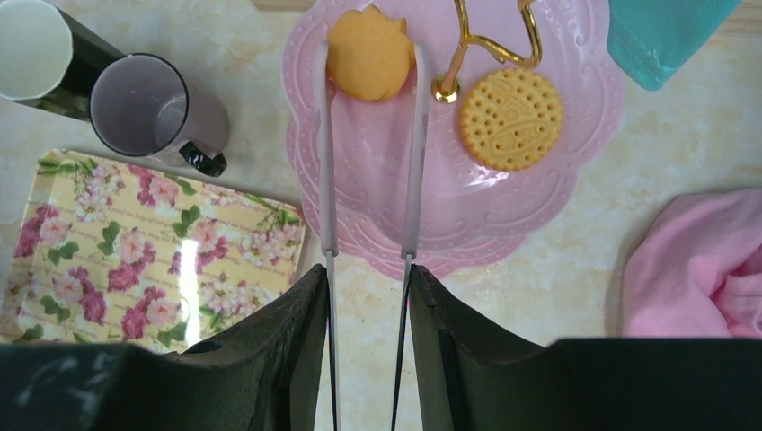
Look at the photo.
Q: If this photo were mirrored left to right, would the round orange biscuit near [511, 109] end up on the right half?
(a) no
(b) yes
A: a
Q: If the yellow flowery tray near [157, 253] were pushed directly toward the centre of the photo, which way would it move in the image, right or left?
(a) left
(b) right
A: b
Q: With col = 1 - int(2 * x / width), which index would the round orange biscuit get, column 0 or column 1?
(a) column 0
(b) column 1
A: a
